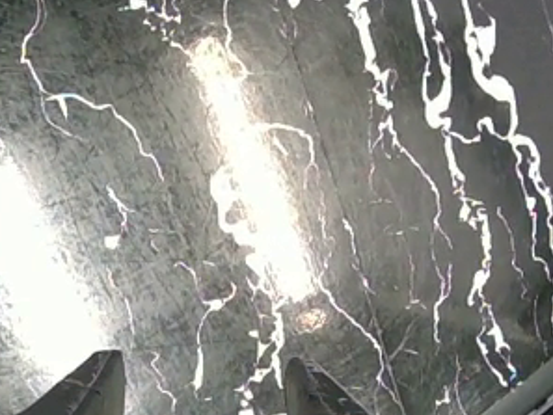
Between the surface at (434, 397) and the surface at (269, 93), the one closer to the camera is the surface at (269, 93).
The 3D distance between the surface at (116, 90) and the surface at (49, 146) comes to 3.6 cm.
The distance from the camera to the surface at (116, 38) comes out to 29.2 cm.
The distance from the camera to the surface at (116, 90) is 29.3 cm.
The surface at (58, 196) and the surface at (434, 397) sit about 24.0 cm from each other.
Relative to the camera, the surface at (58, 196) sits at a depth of 28.2 cm.
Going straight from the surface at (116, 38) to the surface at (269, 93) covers 7.5 cm.
